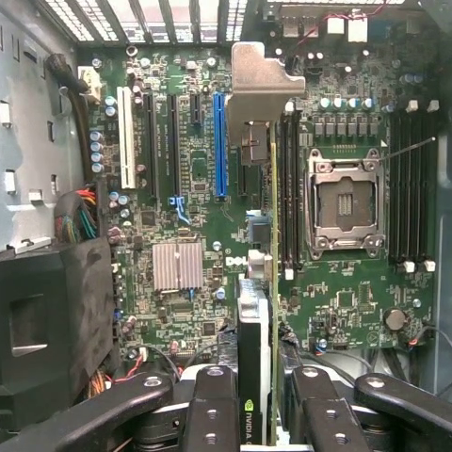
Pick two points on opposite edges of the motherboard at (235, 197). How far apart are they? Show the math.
Physical span: about 30.1 cm
Edges: (108, 208), (433, 181)
Span in the image = sqrt((433 - 108)^2 + (208 - 181)^2) = 326 px
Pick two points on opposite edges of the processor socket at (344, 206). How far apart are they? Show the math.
Physical span: about 8.3 cm
Edges: (343, 160), (345, 249)
Span in the image = sqrt((345 - 343)^2 + (249 - 160)^2) = 89 px
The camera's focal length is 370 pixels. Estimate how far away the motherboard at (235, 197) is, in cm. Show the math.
Depth = focal length * physical span / span in the image = 370 * 30.1 / 326 = 34.2 cm
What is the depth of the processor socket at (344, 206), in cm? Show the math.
Depth = focal length * physical span / span in the image = 370 * 8.3 / 89 = 34.5 cm
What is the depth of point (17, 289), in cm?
19.8
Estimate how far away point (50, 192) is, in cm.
26.3
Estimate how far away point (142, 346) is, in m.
0.343
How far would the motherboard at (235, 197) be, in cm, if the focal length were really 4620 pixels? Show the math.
Depth = focal length * physical span / span in the image = 4620 * 30.1 / 326 = 426.6 cm
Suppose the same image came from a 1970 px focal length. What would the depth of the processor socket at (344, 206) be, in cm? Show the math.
Depth = focal length * physical span / span in the image = 1970 * 8.3 / 89 = 183.7 cm
